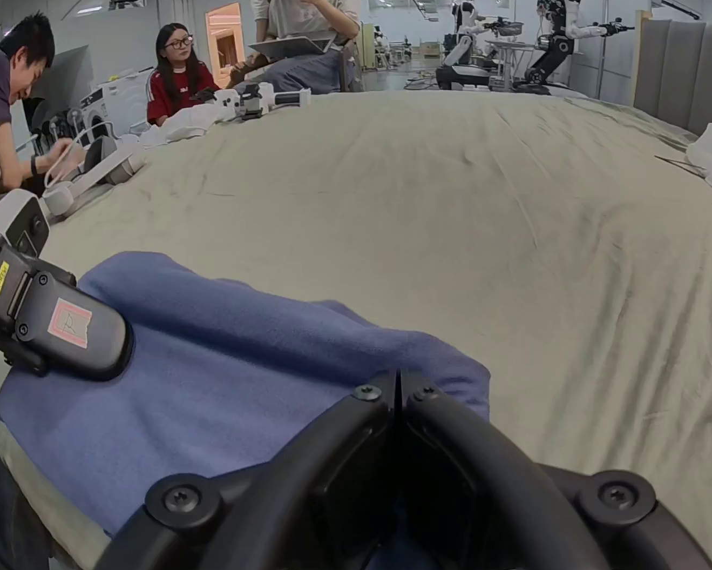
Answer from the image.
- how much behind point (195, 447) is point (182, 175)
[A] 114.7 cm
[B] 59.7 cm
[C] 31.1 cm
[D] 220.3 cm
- [C] 31.1 cm
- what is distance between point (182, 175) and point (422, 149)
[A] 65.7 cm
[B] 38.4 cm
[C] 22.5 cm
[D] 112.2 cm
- [B] 38.4 cm
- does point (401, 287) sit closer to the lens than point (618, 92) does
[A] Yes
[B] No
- [A] Yes
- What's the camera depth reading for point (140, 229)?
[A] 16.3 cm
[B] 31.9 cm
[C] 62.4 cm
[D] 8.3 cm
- [B] 31.9 cm
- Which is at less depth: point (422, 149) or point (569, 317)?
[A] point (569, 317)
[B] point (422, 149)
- [A] point (569, 317)
